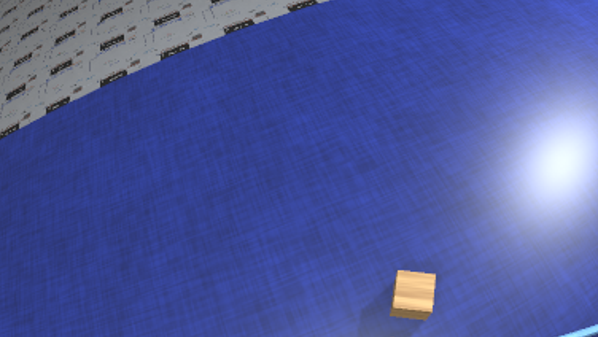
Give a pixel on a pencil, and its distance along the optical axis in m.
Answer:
[590, 331], 0.255 m

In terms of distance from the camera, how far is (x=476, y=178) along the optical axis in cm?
35.4

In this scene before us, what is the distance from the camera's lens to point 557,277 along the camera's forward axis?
292 mm

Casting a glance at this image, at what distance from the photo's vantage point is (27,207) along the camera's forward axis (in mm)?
408

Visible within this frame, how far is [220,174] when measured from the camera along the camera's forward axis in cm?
39.4

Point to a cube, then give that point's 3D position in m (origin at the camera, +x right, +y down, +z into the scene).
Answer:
(412, 294), at (0.082, 0.091, 0.278)

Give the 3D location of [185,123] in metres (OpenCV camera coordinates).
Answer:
(-0.125, -0.050, 0.439)

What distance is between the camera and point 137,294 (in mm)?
335

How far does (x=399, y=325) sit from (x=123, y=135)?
14.02 inches

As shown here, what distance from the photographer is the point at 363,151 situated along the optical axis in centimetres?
38.6

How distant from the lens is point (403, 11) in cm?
49.8

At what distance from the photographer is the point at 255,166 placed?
1.293ft

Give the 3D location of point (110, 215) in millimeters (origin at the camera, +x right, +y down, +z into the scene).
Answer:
(-192, 47, 386)

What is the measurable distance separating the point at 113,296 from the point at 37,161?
233 mm
